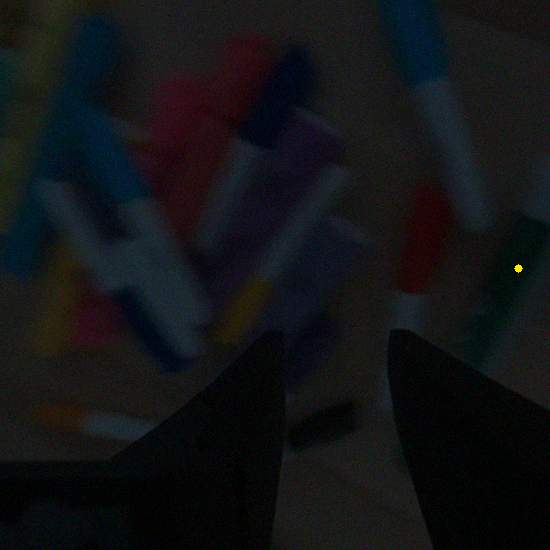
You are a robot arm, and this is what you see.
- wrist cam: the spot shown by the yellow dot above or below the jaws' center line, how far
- 4 millimetres up
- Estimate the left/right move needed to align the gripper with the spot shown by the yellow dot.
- 57 millimetres right
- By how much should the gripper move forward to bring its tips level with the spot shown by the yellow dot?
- approximately 49 millimetres
